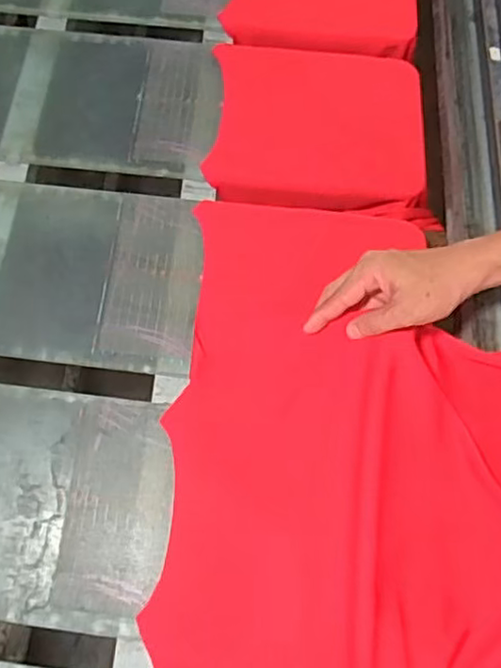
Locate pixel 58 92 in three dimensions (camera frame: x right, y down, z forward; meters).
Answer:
(-0.233, -0.294, 0.724)

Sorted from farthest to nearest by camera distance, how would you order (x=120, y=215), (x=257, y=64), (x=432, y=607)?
(x=257, y=64) → (x=120, y=215) → (x=432, y=607)

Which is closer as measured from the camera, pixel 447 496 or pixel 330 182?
pixel 447 496

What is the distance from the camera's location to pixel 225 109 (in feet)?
2.44

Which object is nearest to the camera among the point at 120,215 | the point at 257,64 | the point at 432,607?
the point at 432,607

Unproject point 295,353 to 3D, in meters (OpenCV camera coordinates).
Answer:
(0.041, 0.016, 0.638)

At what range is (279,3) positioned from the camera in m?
0.81

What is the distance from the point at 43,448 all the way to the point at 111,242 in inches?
8.79

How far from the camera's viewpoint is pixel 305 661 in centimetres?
58.2

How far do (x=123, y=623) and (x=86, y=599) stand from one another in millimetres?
38

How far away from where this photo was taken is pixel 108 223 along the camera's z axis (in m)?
0.68

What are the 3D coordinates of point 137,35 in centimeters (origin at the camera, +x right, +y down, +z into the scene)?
(-14.7, -39.3, 78.4)

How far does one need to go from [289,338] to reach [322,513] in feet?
0.53

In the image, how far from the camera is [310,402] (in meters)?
0.64

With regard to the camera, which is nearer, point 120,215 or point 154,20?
point 120,215

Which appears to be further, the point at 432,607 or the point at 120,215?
the point at 120,215

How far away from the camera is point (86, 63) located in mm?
741

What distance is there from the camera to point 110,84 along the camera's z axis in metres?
0.74

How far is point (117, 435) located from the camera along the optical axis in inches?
23.94

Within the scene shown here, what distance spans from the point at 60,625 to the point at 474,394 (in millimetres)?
429

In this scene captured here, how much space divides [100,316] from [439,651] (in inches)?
16.41

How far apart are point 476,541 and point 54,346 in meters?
0.43

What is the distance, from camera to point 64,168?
2.311 feet
